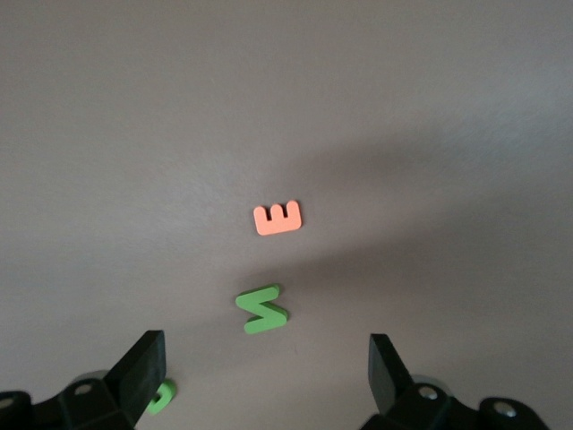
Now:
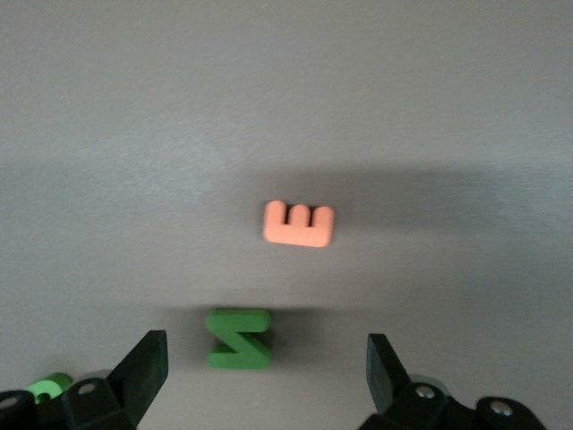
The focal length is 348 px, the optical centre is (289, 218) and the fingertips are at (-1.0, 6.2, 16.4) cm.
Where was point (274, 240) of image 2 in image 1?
[265, 233]
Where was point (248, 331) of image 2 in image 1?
[267, 300]
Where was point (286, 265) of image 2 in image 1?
[279, 248]
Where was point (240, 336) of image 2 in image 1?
[262, 305]
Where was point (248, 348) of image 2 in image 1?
[270, 313]
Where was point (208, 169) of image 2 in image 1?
[208, 200]
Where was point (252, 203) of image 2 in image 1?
[243, 213]
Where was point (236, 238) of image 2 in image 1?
[240, 240]
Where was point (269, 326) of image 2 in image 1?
[281, 292]
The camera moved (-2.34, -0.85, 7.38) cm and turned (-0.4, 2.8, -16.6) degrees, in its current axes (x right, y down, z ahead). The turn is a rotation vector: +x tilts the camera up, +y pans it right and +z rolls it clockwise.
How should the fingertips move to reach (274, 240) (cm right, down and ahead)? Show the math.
Same point in image 1: (265, 233)
Lens distortion: small
Corrected for the turn = (265, 233) rotated by (0.4, -2.8, 16.6) degrees = (245, 221)
Disparity in x = 245 - 274 = -29 px
Pixels from centre = 245 - 289 = -44 px
Depth = (focal length * move right - pixels from centre * move ahead) / disparity = (348 * (-2.34) - (-44) * 7.38) / (-29) = (-814.32 - (-324.72)) / (-29) = -489.6 / (-29) = 16.9 cm
Right of the camera = (x - centre x) * depth / focal length = (274 - 289) * 16.9 / 348 = -0.7 cm
Down from the camera = (y - centre y) * depth / focal length = (240 - 218) * 16.9 / 348 = 1.1 cm
Offset = (right, down, depth) - fingertips = (-0.7, 1.1, 16.9) - (-1.0, 6.2, 16.4) = (0.3, -5.1, 0.5) cm
Between the fingers? no
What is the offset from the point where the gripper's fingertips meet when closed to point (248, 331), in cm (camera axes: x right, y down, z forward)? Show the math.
Same point in image 1: (267, 300)
Lens distortion: small
Corrected for the turn = (267, 300) rotated by (0.4, -2.8, 16.6) degrees = (228, 286)
Disparity in y = 286 - 331 = -45 px
Pixels from centre = 286 - 218 = 68 px
Depth = (focal length * move down - pixels from centre * move ahead) / disparity = (348 * (-0.85) - 68 * 7.38) / (-45) = (-295.8 - 501.84) / (-45) = -797.64 / (-45) = 17.7 cm
Right of the camera = (x - centre x) * depth / focal length = (248 - 289) * 17.7 / 348 = -2.1 cm
Down from the camera = (y - centre y) * depth / focal length = (331 - 218) * 17.7 / 348 = 5.7 cm
Offset = (right, down, depth) - fingertips = (-2.1, 5.7, 17.7) - (-1.0, 6.2, 16.4) = (-1.1, -0.5, 1.3) cm
Between the fingers? maybe
